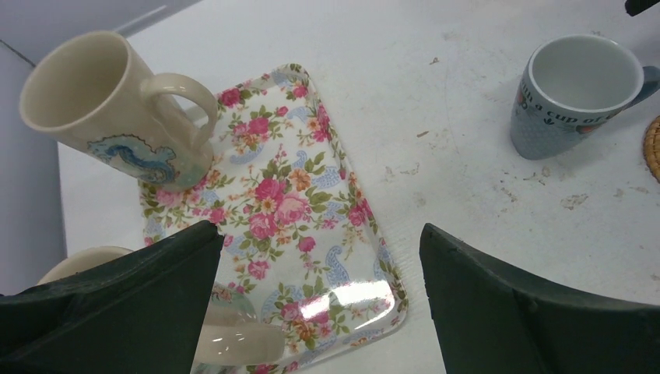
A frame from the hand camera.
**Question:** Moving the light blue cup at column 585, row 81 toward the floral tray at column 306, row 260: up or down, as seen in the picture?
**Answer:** down

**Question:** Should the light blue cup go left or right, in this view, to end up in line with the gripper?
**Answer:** left

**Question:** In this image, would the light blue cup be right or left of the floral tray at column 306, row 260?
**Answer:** right

